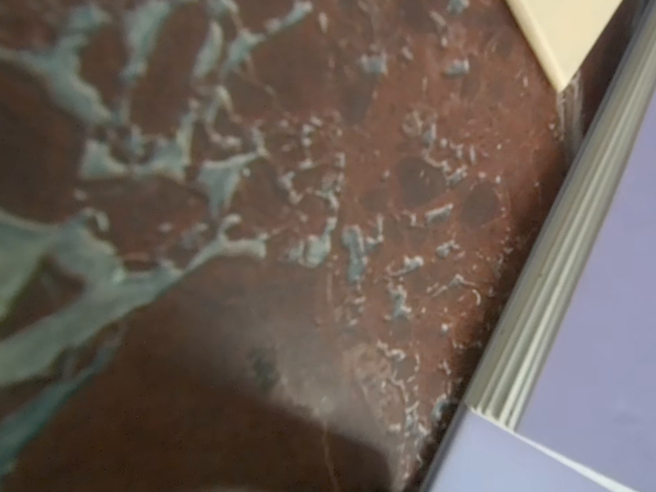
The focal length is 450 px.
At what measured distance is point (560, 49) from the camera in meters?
0.090

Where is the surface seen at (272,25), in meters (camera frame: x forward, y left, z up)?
(0.065, 0.007, 0.029)

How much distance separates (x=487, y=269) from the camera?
9.7cm

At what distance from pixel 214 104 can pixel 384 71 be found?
0.093ft

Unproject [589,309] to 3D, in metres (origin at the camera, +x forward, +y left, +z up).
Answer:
(0.094, -0.059, -0.013)

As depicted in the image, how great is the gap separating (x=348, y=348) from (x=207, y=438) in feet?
0.086

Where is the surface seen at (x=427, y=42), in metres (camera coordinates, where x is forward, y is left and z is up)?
(0.078, -0.018, 0.033)

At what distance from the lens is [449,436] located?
10.1 cm

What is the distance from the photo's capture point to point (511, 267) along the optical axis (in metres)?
0.100

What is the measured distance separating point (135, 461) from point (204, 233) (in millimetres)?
32

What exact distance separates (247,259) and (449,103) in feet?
0.149

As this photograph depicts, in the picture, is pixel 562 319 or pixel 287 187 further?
pixel 562 319

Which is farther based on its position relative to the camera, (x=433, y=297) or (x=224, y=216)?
(x=433, y=297)

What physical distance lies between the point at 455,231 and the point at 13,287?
0.070m

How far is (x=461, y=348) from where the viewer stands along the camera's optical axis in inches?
3.88

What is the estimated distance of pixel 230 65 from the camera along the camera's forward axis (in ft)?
0.208

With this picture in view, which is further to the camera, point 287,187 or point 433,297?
point 433,297

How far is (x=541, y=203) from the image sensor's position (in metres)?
0.101

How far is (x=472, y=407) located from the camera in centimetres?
9.9

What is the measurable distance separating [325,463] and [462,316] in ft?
0.130

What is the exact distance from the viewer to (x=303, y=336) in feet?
0.256
